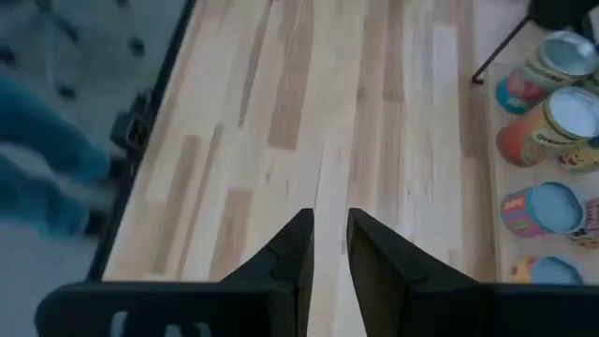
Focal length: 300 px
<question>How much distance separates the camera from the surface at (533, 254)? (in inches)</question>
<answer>~15.6 in</answer>
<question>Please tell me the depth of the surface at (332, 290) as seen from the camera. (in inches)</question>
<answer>~16.4 in</answer>
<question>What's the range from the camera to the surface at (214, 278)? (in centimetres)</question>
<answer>~41.6 cm</answer>
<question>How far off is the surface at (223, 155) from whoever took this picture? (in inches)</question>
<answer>~18.8 in</answer>
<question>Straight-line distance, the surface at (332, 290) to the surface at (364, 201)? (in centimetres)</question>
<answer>~13.5 cm</answer>
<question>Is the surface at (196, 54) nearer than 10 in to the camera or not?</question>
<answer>no</answer>
